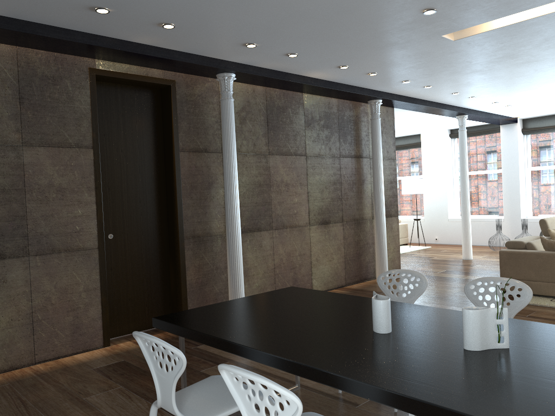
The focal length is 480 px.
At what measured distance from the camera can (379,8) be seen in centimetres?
411

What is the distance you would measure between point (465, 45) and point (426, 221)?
8161 millimetres

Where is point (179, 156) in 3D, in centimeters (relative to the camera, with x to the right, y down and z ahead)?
(-111, -59, 547)

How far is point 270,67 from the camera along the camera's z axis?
5809mm

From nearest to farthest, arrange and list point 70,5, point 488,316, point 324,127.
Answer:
point 488,316, point 70,5, point 324,127

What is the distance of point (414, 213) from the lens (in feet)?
44.4

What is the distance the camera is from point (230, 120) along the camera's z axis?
18.4ft

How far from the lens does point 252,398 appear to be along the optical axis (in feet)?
5.81

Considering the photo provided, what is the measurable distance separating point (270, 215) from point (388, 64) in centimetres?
242

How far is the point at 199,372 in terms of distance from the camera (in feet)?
13.1

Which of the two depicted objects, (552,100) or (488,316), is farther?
(552,100)

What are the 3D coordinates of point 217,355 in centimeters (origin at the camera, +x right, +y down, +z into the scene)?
(-55, 136, 444)

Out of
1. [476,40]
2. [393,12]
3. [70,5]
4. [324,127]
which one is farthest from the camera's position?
[324,127]

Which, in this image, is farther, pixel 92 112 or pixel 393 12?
pixel 92 112

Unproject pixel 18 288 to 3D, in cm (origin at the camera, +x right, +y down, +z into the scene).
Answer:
(-232, 72, 432)

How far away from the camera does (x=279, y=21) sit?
430 centimetres

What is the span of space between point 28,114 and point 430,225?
35.0 feet

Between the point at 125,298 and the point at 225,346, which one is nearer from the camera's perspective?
the point at 225,346

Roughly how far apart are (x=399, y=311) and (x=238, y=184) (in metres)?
3.58

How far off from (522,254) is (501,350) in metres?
4.68

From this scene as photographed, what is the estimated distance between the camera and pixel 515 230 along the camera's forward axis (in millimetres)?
11246

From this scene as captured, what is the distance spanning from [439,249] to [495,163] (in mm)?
2625

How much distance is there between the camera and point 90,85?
4.78 meters
